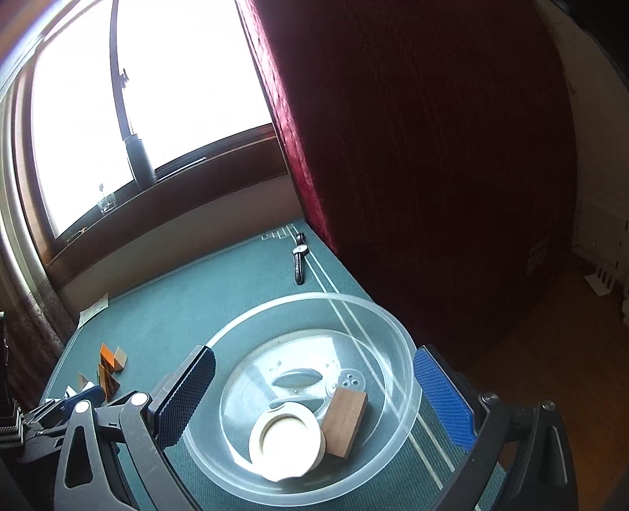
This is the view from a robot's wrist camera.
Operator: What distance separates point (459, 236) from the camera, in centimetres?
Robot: 51.8 cm
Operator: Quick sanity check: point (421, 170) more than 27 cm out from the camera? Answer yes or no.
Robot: yes
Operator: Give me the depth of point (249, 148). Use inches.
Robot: 22.4 in
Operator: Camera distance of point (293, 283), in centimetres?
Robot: 38.1 cm
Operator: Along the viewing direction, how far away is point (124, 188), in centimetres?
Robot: 56.4 cm
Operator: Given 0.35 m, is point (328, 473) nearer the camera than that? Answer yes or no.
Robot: yes
